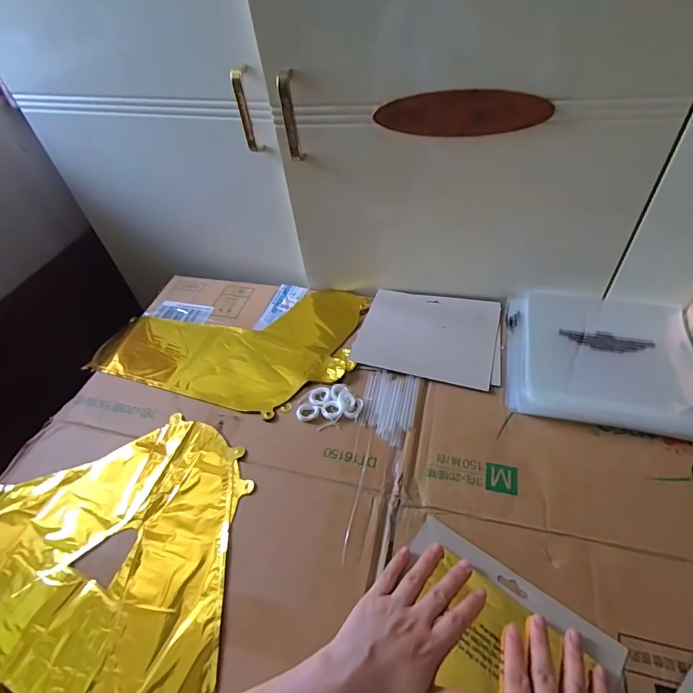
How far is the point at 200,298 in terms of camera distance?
753 mm

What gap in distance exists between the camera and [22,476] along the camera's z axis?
55.5 cm

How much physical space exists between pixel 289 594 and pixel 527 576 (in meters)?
0.233

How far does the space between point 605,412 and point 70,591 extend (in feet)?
2.066

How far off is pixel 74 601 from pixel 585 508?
0.533m

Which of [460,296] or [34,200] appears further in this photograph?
[34,200]

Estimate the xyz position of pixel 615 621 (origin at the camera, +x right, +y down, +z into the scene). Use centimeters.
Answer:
(24.0, 24.5, 37.8)

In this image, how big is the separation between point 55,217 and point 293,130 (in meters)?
0.918

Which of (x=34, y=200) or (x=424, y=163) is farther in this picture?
(x=34, y=200)

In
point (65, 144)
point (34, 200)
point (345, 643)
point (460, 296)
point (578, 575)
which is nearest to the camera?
point (345, 643)

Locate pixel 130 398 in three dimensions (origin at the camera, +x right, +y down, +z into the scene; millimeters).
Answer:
(-306, 74, 601)

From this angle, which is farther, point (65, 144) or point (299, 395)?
point (65, 144)

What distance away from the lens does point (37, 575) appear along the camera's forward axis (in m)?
0.447

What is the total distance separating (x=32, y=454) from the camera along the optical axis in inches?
22.05

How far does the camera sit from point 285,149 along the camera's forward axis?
0.561 metres

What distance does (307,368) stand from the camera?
0.602 meters

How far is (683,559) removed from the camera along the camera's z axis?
1.314ft

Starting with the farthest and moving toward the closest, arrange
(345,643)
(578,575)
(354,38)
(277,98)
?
(354,38) > (277,98) > (578,575) > (345,643)

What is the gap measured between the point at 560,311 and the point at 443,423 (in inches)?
10.30

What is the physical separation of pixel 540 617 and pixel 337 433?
0.273 metres

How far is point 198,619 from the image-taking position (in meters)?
0.412

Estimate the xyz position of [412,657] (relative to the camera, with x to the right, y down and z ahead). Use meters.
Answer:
(0.055, 0.257, 0.351)

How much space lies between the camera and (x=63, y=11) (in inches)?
35.90
